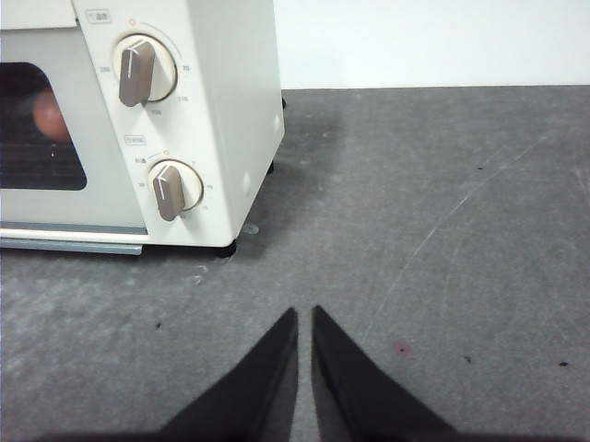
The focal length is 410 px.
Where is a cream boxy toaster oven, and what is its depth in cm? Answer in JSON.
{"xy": [142, 131], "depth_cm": 25.6}
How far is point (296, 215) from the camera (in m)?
0.380
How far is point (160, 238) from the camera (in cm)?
30.4
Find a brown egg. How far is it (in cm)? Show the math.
Position in the image: (48, 117)
Edges: (38, 93), (57, 141)
Size in the image = sqrt((57 - 38)^2 + (141 - 93)^2) = 52 px
Physical size: about 3.2 cm
Depth = focal length * physical size / size in the image = 410 * 3.2 / 52 = 25.2 cm
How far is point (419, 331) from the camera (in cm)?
26.3
